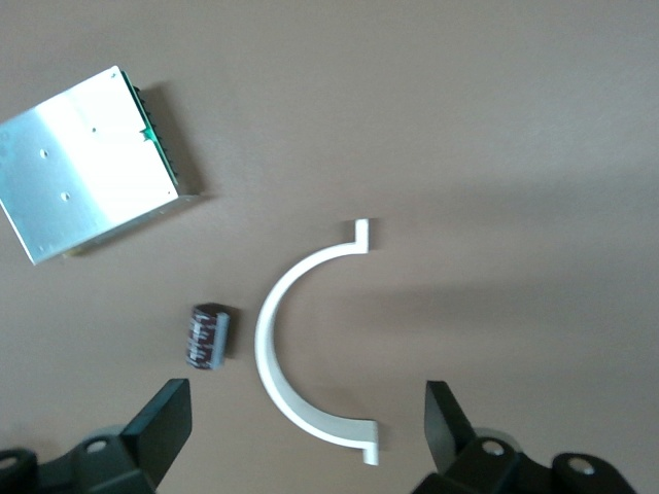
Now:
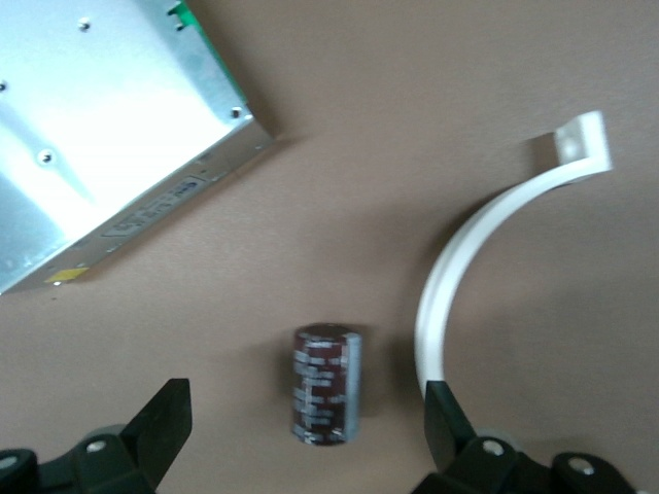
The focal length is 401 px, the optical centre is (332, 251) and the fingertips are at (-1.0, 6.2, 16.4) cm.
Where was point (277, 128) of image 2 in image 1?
[201, 188]
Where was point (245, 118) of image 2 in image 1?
[177, 196]
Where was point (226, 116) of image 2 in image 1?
[165, 192]
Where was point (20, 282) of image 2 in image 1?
[46, 259]
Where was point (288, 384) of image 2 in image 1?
[186, 333]
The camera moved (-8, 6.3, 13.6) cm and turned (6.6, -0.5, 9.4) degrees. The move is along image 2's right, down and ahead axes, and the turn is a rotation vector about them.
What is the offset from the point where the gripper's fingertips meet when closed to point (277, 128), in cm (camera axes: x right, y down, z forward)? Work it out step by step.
Same point in image 1: (201, 188)
Lens distortion: small
Without the rotation = (201, 188) rotated by (-6.6, 0.5, -9.4) degrees = (201, 256)
Disparity in y = 256 - 128 = 128 px
Pixels from centre = 256 - 251 = 5 px
Depth = (focal length * move down - pixels from centre * move ahead) / disparity = (401 * 6.3 - 5 * 13.6) / 128 = (2526.3 - 68) / 128 = 2458.3 / 128 = 19.2 cm
Right of the camera = (x - centre x) * depth / focal length = (277 - 332) * 19.2 / 401 = -2.6 cm
Down from the camera = (y - centre y) * depth / focal length = (128 - 251) * 19.2 / 401 = -5.9 cm
From the fingertips = (right, down, depth) - fingertips = (-2.6, -5.9, 19.2) - (-1.0, 6.2, 16.4) = (-1.6, -12.1, 2.8) cm
Between the fingers? no
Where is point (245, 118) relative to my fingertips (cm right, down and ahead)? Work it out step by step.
Same point in image 1: (177, 196)
Lens distortion: small
Without the rotation = (177, 196) rotated by (-6.6, 0.5, -9.4) degrees = (179, 268)
Disparity in y = 268 - 118 = 150 px
Pixels from centre = 268 - 251 = 17 px
Depth = (focal length * move down - pixels from centre * move ahead) / disparity = (401 * 6.3 - 17 * 13.6) / 150 = (2526.3 - 231.2) / 150 = 2295.1 / 150 = 15.3 cm
Right of the camera = (x - centre x) * depth / focal length = (245 - 332) * 15.3 / 401 = -3.3 cm
Down from the camera = (y - centre y) * depth / focal length = (118 - 251) * 15.3 / 401 = -5.1 cm
From the fingertips = (right, down, depth) - fingertips = (-3.3, -5.1, 15.3) - (-1.0, 6.2, 16.4) = (-2.3, -11.3, -1.1) cm
Between the fingers? no
